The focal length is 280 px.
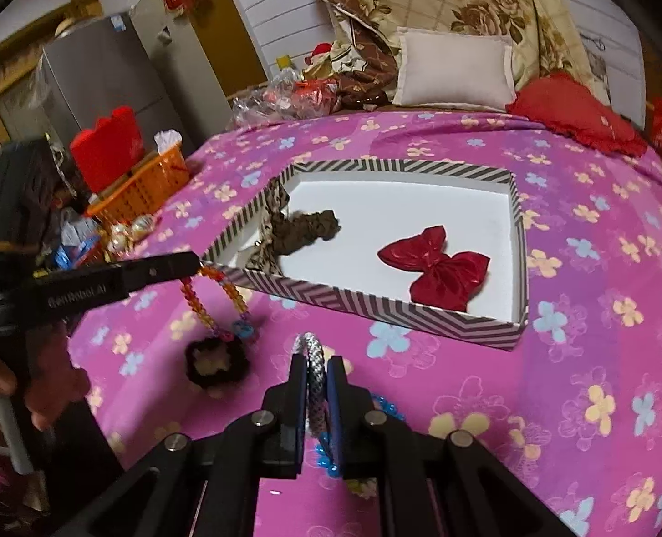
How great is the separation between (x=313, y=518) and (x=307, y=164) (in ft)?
1.426

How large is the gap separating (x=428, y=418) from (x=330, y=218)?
9.19 inches

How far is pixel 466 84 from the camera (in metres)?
0.637

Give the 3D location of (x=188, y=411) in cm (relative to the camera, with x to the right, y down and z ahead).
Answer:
(-12.9, 12.9, 20.5)

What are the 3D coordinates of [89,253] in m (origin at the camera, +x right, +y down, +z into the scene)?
(-0.521, -0.048, 0.436)

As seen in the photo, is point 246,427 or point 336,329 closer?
point 246,427

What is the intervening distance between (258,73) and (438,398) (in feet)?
5.018

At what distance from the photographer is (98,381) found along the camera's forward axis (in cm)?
25.6

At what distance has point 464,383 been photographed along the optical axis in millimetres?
171

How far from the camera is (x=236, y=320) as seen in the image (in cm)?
27.1

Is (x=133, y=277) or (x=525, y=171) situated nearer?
(x=133, y=277)

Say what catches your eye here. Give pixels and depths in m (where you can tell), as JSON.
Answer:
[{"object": "striped box", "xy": [370, 308], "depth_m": 0.215}, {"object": "grey-white braided rope bracelet", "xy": [313, 358]}, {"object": "black scrunchie", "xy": [217, 360], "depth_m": 0.239}]

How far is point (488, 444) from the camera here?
0.134 metres

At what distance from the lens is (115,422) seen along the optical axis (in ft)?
0.678

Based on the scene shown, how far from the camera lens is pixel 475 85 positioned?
0.625 meters

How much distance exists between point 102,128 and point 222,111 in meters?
1.197

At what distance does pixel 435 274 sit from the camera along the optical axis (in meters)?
0.219

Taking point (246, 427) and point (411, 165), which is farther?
point (411, 165)
